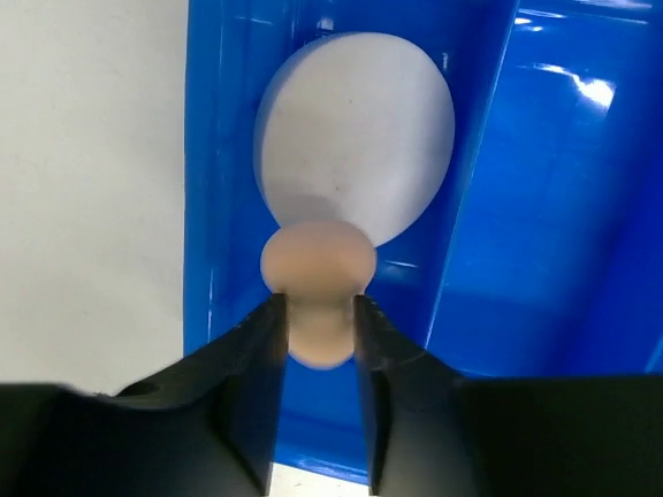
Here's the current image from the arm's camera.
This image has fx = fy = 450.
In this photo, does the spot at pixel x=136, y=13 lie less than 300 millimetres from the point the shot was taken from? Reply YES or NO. YES
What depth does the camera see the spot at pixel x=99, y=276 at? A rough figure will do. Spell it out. two hundred seventy-three millimetres
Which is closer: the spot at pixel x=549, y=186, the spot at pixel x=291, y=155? the spot at pixel x=291, y=155
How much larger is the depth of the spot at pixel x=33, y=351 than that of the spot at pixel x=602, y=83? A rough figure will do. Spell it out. one hundred twenty-four millimetres
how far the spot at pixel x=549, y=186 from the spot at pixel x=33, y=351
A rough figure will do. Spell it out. three hundred thirty-six millimetres
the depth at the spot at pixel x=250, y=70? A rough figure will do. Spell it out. one hundred sixty-four millimetres
